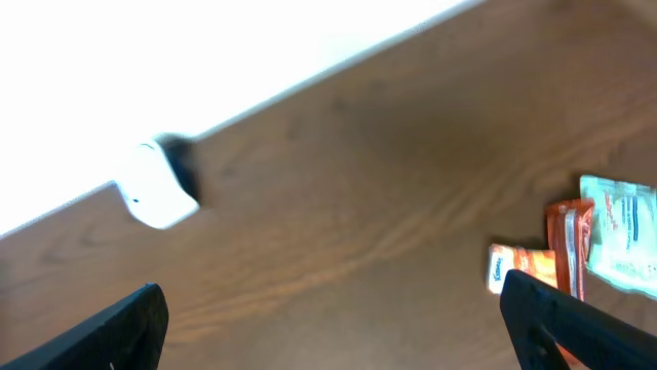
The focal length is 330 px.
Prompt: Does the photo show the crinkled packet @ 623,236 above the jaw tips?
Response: yes

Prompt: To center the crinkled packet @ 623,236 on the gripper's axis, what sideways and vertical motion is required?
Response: right 32.4 centimeters, down 13.1 centimeters

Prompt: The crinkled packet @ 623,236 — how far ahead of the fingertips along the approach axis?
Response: 23.5 centimeters

